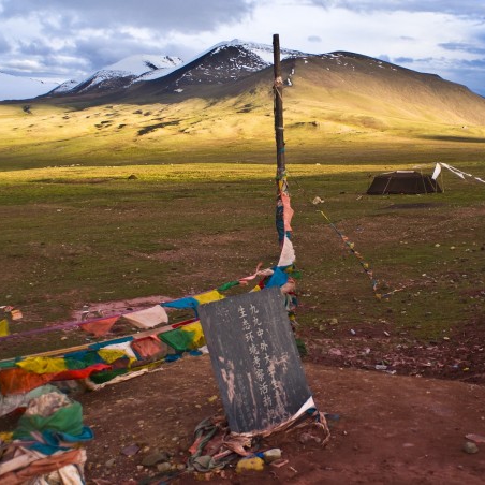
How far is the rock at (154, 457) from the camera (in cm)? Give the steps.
Edge pixels: (140, 464), (167, 452)
True size: about 32.6 cm
Size in pixels = sqrt((167 - 140)^2 + (464 - 452)^2) = 30 px
Focal length: about 710 px
Distance from the camera = focal length * true size / size in pixels = 710 * 32.6 / 30 = 771.5 cm
